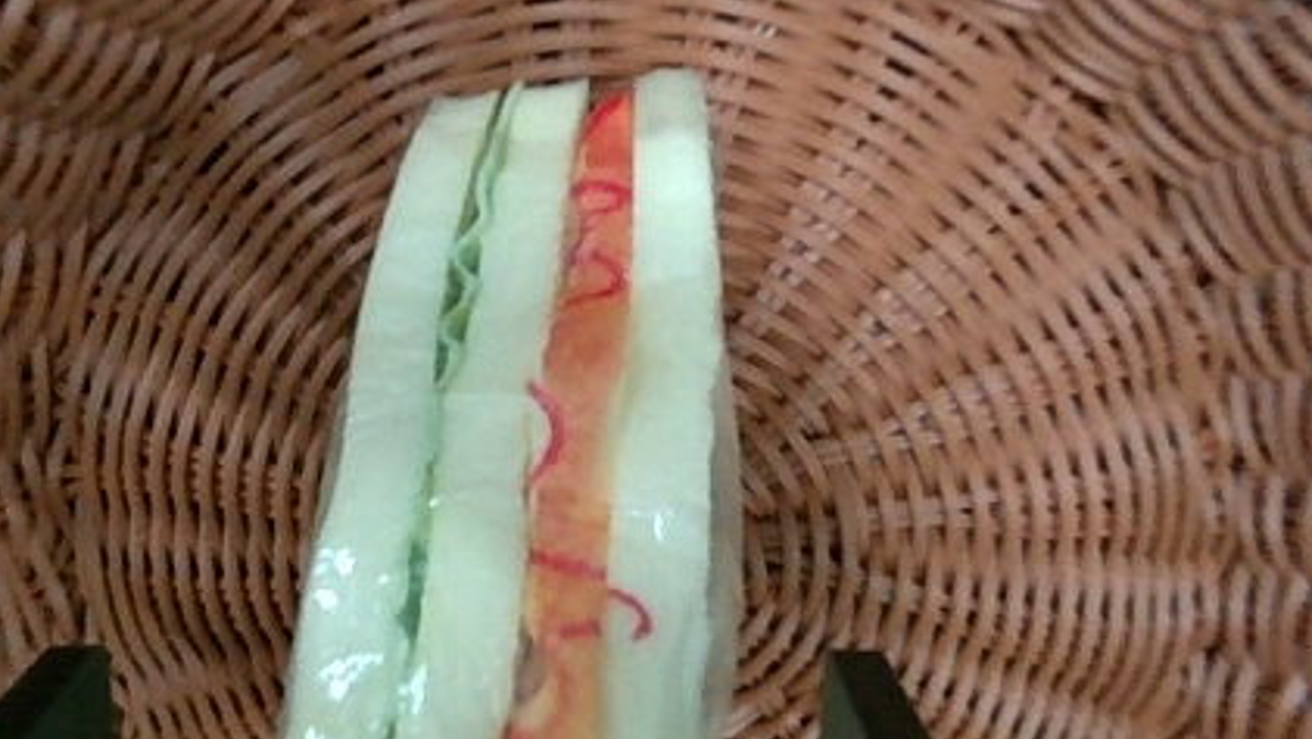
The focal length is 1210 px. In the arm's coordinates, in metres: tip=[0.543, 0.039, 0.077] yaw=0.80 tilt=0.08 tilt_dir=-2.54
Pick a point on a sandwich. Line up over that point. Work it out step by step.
Sandwich: at (528, 547)
Going straight down, the gripper lands at: (476, 668)
Offset right in the image ≈ 0.008 m
Offset up in the image ≈ 0.023 m
Image right, in the arm's axes = (cos(yaw), sin(yaw)) = (cos(0.80), sin(0.80)) = (0.697, 0.717)
Image up, in the arm's axes = (-sin(yaw), cos(yaw)) = (-0.717, 0.697)
Move = offset right × image right + offset up × image up = 0.008 × (0.697, 0.717) + 0.023 × (-0.717, 0.697) = (-0.011, 0.022) m
Goal = tip + move = (0.543, 0.039) + (-0.011, 0.022) = (0.532, 0.061) m
Length of the move = √((-0.011)² + 0.022²) = 0.025 m
Lined up to begin with (within 0.02 m)? 0.025 ≥ 0.02, so no
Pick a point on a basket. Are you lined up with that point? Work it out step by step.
Basket: at (1058, 235)
Going straight down, the gripper lands at: (476, 668)
Offset right in the image ≈ 0.092 m
Offset up in the image ≈ 0.053 m
Image right, in the arm's axes = (cos(yaw), sin(yaw)) = (cos(0.80), sin(0.80)) = (0.697, 0.717)
Image up, in the arm's axes = (-sin(yaw), cos(yaw)) = (-0.717, 0.697)
Move = offset right × image right + offset up × image up = 0.092 × (0.697, 0.717) + 0.053 × (-0.717, 0.697) = (0.026, 0.103) m
Goal = tip + move = (0.543, 0.039) + (0.026, 0.103) = (0.569, 0.142) m
Length of the move = √(0.026² + 0.103²) = 0.106 m
Lined up (within 0.02 m)? 0.106 ≥ 0.02, so no
